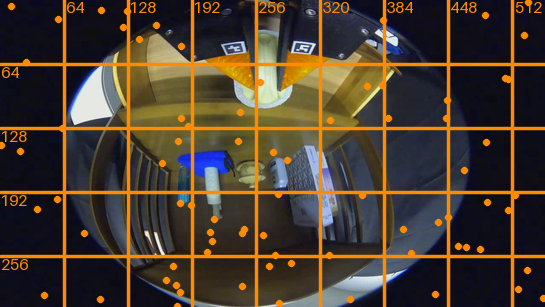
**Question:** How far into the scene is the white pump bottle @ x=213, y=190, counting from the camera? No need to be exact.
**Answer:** The distance from the camera to the white pump bottle @ x=213, y=190 is 36 centimetres.

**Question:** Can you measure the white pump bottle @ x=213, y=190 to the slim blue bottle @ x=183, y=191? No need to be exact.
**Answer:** The estimated distance from the slim blue bottle @ x=183, y=191 to the white pump bottle @ x=213, y=190 is 9 centimetres.

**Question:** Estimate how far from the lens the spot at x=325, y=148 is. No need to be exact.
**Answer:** The spot at x=325, y=148 is at a depth of 40 centimetres.

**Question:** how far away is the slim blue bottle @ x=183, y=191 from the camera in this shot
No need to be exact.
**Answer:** Looking through the camera, the slim blue bottle @ x=183, y=191 is about 32 centimetres away.

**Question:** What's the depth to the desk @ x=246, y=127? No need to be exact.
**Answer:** The camera's distance to the desk @ x=246, y=127 comes out to 27 centimetres.

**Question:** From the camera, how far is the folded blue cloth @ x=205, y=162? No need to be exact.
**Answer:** The folded blue cloth @ x=205, y=162 appears at a camera distance of 34 centimetres.

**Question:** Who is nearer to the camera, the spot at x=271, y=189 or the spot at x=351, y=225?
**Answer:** Measured from the camera, the closer of the spot at x=271, y=189 and the spot at x=351, y=225 is the spot at x=351, y=225.

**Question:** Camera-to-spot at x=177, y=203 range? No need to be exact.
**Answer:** The range from the camera to the spot at x=177, y=203 is 37 centimetres.

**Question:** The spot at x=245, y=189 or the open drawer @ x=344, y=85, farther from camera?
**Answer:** When the spot at x=245, y=189 and the open drawer @ x=344, y=85 are compared by camera distance, the farther is the spot at x=245, y=189.

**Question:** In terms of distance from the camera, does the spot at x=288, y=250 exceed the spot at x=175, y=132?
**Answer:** Yes.

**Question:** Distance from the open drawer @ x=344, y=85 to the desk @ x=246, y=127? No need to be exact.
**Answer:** The distance of the desk @ x=246, y=127 from the open drawer @ x=344, y=85 is about 28 centimetres.

